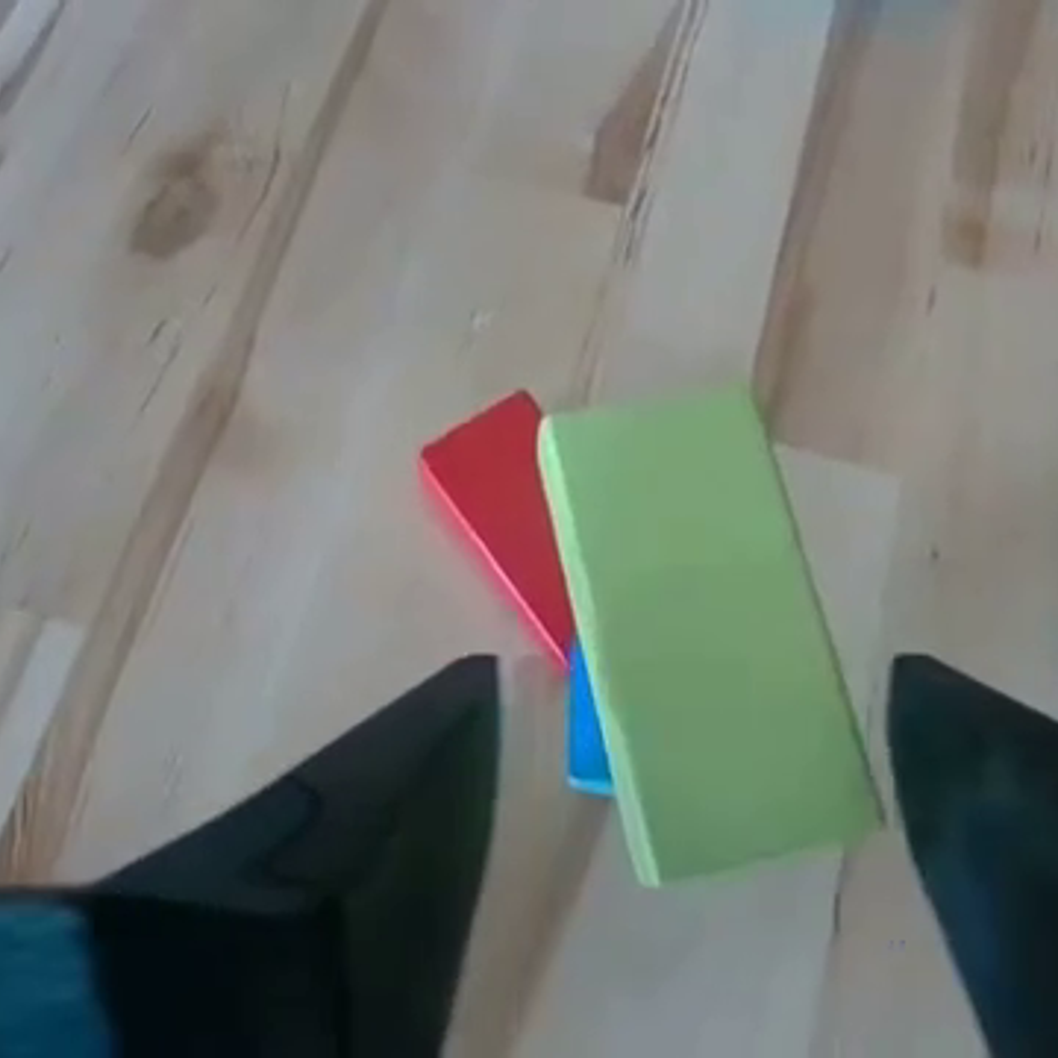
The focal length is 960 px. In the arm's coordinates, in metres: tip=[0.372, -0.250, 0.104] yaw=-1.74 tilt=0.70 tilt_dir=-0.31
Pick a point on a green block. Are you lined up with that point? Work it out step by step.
Green block: pixel (697, 636)
Spot straight below the gripper: (696, 710)
Offset right in the picture ≈ -0.001 m
Offset up in the picture ≈ 0.009 m
Picture right, in the arm's axes = (cos(yaw), sin(yaw)) = (cos(-1.74), sin(-1.74)) = (-0.168, -0.986)
Picture up, in the arm's axes = (-sin(yaw), cos(yaw)) = (0.986, -0.168)
Move = offset right * picture right + offset up * picture up = -0.001 * (-0.168, -0.986) + 0.009 * (0.986, -0.168) = (0.009, -0.001) m
New position = tip + move = (0.372, -0.250) + (0.009, -0.001) = (0.381, -0.251) m
Distance to move = sqrt(0.009^2 + (-0.001)^2) = 0.009 m
Lined up (within 0.02 m)? 0.009 < 0.02, so yes
